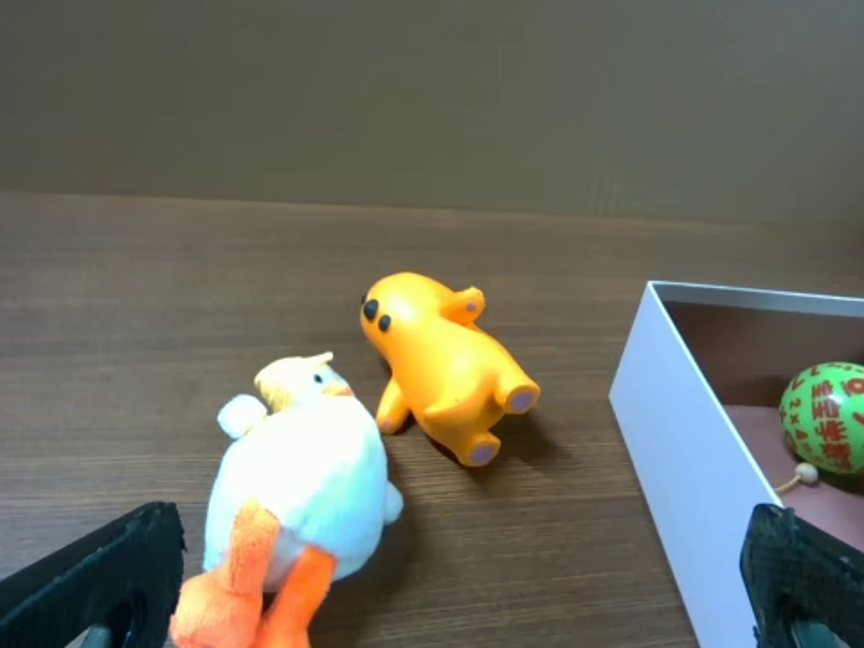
What distance lies between the green ball and the tips of the gripper? Use inches. Digits only. -> 12.3
my fingertips and the orange toy at (458, 384): how far apart? Use inches. Digits only. -> 8.3
